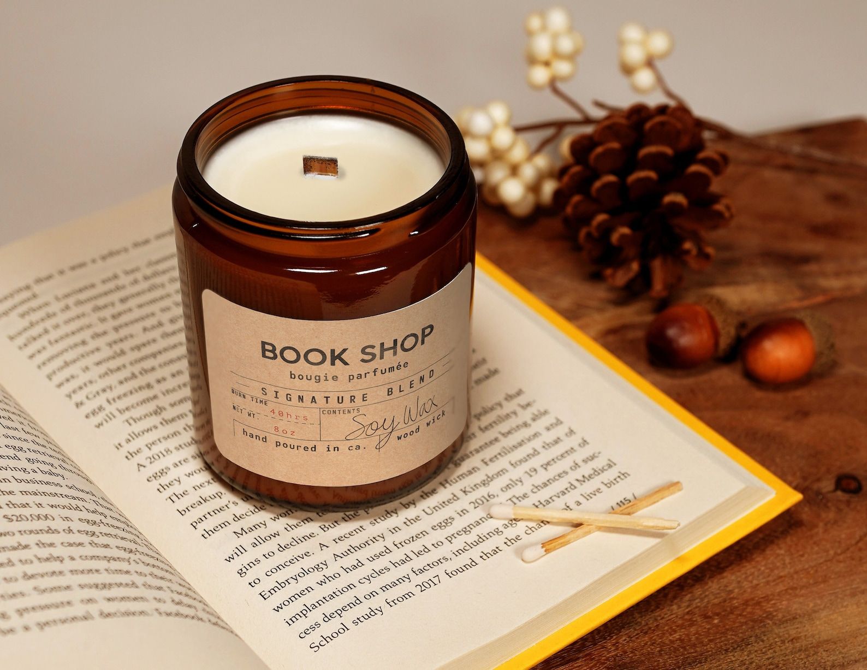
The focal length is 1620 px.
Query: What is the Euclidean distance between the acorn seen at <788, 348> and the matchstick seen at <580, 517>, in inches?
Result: Estimated: 3.7 inches.
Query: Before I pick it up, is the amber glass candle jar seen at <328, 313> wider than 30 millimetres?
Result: Yes
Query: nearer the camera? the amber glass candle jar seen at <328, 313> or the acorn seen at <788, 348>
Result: Should be the amber glass candle jar.
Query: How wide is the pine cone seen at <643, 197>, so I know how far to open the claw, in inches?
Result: My estimate is 2.0 inches.
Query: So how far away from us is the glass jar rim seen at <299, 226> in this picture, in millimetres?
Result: 365 millimetres.
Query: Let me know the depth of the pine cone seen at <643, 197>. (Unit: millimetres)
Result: It's about 490 millimetres away.
